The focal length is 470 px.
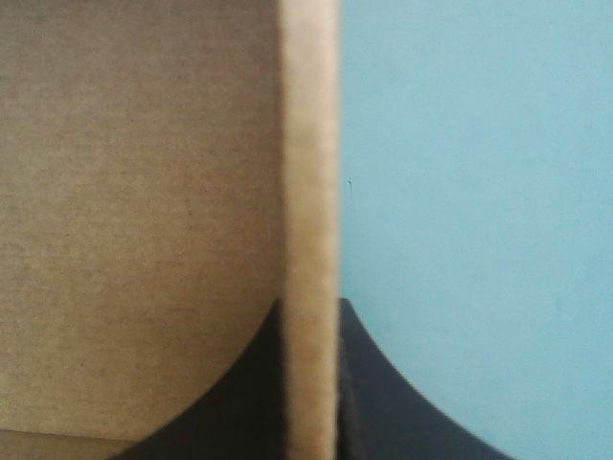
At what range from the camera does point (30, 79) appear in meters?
0.143

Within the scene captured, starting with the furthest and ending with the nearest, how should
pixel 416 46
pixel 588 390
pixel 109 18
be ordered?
pixel 416 46 > pixel 588 390 > pixel 109 18

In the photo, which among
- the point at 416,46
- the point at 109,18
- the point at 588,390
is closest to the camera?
the point at 109,18

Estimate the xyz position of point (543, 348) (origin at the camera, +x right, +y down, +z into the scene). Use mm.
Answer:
(162, 96, 326)

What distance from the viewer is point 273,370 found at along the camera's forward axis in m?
0.084

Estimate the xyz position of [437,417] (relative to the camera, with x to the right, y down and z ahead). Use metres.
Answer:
(0.020, 0.031, 0.072)

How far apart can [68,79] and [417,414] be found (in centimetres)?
13.2

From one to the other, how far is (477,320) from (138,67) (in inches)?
11.09

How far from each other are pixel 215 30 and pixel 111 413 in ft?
0.432

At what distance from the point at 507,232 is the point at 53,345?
0.294m

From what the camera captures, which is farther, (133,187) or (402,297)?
(402,297)

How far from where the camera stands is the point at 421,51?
36.9 cm

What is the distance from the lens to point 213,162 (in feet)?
0.477

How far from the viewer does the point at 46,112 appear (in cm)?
14.5

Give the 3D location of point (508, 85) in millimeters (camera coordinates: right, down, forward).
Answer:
(153, -92, 361)

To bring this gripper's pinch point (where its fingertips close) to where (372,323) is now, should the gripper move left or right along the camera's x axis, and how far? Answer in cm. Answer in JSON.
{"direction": "right", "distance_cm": 4.5}

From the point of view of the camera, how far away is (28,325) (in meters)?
0.161

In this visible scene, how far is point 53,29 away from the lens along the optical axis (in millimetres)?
140

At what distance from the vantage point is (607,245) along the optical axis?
1.106 feet

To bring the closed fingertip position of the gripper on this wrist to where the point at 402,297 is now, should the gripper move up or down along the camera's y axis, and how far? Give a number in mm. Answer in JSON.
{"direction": "down", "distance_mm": 32}

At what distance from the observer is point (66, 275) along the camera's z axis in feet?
0.513

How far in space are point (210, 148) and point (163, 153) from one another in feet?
0.048

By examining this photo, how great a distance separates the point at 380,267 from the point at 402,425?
27.6cm

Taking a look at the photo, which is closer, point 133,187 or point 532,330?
point 133,187

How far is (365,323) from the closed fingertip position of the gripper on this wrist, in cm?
22.1

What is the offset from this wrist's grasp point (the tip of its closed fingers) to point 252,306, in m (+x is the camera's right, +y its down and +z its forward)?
(-0.019, 0.000, 0.031)

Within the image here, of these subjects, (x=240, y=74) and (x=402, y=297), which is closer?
(x=240, y=74)
